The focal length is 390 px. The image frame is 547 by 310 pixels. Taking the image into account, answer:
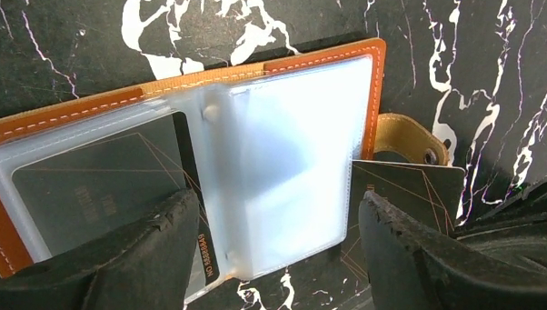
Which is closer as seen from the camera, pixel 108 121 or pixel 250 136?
pixel 108 121

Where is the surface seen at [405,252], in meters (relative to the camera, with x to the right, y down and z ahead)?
(0.031, 0.023, 0.091)

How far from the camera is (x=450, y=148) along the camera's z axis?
0.802 feet

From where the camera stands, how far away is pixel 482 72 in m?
0.23

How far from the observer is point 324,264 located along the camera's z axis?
0.23 metres

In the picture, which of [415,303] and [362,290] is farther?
[362,290]

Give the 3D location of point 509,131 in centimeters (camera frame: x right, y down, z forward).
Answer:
(16.7, -1.7, 27.3)

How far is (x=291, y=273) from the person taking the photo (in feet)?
0.72

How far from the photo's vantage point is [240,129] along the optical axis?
0.14 metres

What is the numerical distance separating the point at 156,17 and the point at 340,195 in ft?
0.36

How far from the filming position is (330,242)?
196mm

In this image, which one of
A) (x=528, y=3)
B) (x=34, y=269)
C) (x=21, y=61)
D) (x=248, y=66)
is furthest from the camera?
(x=528, y=3)

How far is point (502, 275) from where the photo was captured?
6.6 centimetres

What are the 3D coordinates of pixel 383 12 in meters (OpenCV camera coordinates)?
(0.048, -0.062, 0.167)

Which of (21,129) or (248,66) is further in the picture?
(248,66)

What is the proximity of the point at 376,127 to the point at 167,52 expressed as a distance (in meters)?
0.11

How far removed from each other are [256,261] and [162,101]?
87 mm

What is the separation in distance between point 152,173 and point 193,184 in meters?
0.02

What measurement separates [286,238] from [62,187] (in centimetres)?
9.8

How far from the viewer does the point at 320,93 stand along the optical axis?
0.494 feet

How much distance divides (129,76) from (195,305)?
118mm

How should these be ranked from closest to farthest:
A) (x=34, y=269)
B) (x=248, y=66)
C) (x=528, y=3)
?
(x=34, y=269), (x=248, y=66), (x=528, y=3)

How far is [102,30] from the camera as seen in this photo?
0.12m
